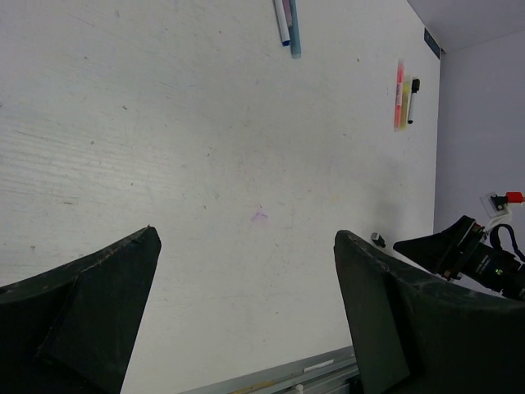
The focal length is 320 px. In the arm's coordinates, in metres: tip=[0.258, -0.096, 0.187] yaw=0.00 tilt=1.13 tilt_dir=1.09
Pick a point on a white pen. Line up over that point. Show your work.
White pen: at (283, 20)
Spot straight below the gripper: (108, 226)
Offset right in the image ≈ 0.202 m
Offset up in the image ≈ 0.260 m
Image right, in the arm's axes = (cos(yaw), sin(yaw)) = (cos(0.00), sin(0.00)) = (1.000, 0.000)
Image up, in the arm's axes = (-sin(yaw), cos(yaw)) = (0.000, 1.000)
Move = offset right × image right + offset up × image up = 0.202 × (1.000, 0.000) + 0.260 × (0.000, 1.000) = (0.202, 0.260) m
Goal = tip + move = (0.258, -0.096) + (0.202, 0.260) = (0.460, 0.164) m
Length of the move = √(0.202² + 0.260²) = 0.329 m
Lined up to begin with (within 0.02 m)? 0.329 ≥ 0.02, so no
